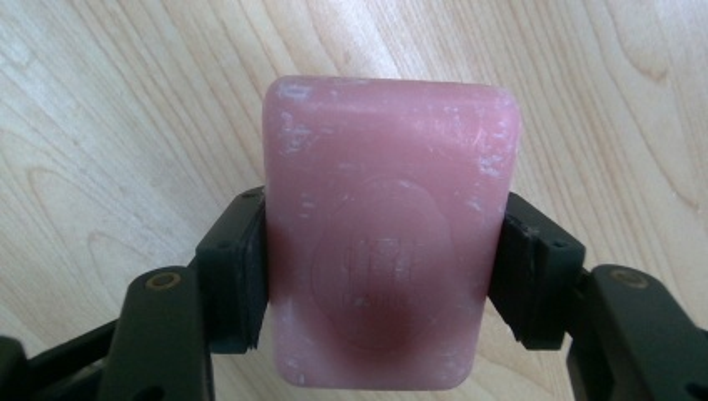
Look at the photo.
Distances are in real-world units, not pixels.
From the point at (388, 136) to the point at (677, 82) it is 147 mm.
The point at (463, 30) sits 128 mm from the camera.
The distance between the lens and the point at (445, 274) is 78 mm.
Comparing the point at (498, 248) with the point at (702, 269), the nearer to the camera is the point at (498, 248).
